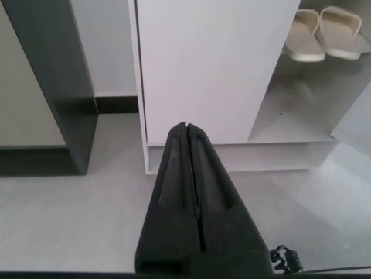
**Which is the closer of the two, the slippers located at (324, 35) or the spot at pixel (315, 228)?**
The slippers located at (324, 35)

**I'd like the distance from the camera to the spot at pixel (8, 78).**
43.2 cm

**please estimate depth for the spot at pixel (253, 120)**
56.5 cm

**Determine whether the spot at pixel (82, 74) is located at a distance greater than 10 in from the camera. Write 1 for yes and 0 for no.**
1

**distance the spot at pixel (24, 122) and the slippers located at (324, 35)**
63.7 cm

